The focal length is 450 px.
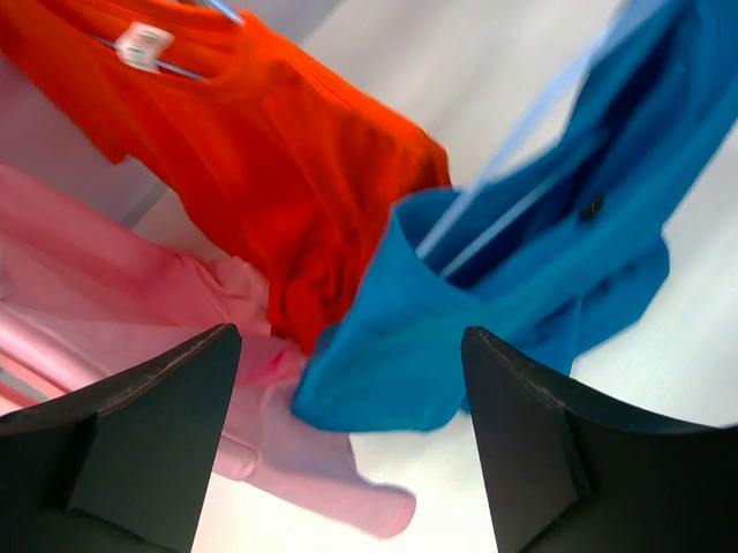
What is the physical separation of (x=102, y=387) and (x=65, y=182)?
530 mm

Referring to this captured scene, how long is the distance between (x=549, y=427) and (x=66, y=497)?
0.255 feet

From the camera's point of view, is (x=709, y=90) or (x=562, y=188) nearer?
(x=709, y=90)

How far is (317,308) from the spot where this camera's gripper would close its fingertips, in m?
0.32

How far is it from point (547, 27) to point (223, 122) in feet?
1.55

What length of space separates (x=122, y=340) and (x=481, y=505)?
0.40m

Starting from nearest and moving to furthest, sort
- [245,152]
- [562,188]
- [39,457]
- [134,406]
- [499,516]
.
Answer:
[39,457]
[134,406]
[499,516]
[562,188]
[245,152]

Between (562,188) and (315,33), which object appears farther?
(315,33)

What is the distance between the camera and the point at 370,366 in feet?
0.82

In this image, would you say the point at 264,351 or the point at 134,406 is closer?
the point at 134,406

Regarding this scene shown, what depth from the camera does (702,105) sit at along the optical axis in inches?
7.23

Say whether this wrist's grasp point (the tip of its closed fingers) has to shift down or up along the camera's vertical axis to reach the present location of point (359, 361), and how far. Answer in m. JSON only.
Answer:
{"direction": "down", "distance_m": 0.025}

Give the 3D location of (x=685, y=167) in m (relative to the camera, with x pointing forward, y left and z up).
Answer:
(0.198, -0.143, 0.052)

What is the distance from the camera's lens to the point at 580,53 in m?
0.57

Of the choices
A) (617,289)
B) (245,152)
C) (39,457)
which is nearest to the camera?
(39,457)

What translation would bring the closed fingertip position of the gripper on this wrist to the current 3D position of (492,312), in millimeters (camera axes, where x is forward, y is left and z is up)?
(59, -65, 3)

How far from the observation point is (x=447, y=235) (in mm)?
210

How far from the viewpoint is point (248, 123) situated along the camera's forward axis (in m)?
0.33

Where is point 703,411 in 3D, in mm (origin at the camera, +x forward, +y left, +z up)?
(450, -343, -130)

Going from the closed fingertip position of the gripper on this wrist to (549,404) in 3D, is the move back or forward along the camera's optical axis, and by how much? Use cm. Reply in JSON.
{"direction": "back", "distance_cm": 6.9}

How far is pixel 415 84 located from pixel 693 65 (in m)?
0.45

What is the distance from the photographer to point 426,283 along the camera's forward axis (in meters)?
0.19

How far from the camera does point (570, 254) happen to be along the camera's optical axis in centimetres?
20.2

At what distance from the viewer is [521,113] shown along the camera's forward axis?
1.835 feet

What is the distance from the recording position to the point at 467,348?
5.49 inches

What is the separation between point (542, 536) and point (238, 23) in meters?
0.25

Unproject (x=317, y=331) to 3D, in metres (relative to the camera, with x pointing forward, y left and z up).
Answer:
(0.463, 0.048, -0.049)
